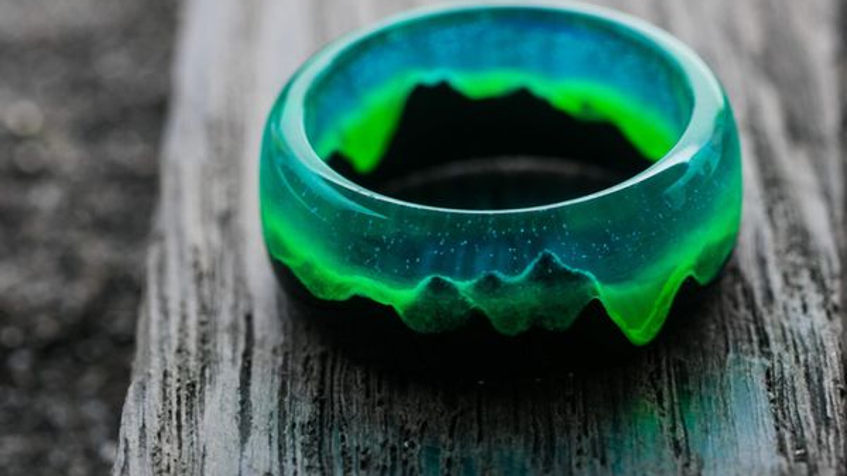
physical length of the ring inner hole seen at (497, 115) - 0.8 in
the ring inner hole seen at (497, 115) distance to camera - 4.5 in
